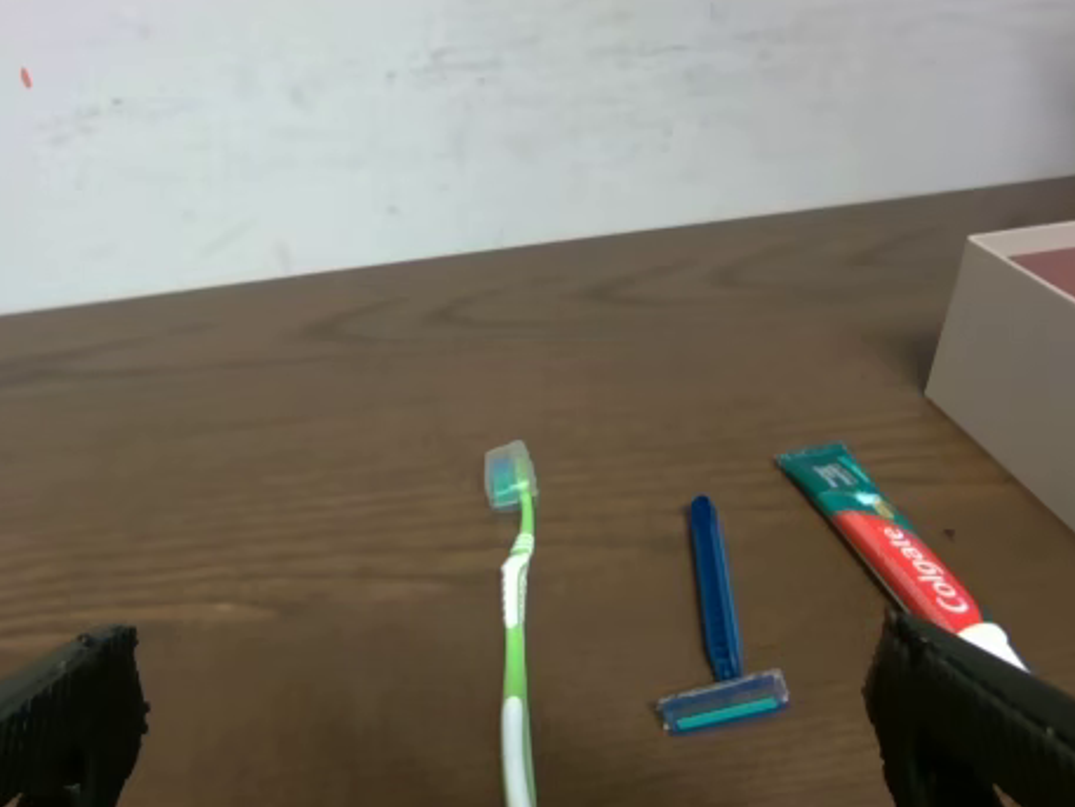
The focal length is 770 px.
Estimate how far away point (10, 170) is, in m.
0.54
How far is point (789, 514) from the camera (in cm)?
34.6
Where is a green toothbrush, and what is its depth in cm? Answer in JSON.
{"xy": [509, 462], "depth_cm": 37.3}
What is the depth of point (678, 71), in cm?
56.5
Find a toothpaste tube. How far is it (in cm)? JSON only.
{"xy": [822, 469], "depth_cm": 35.1}
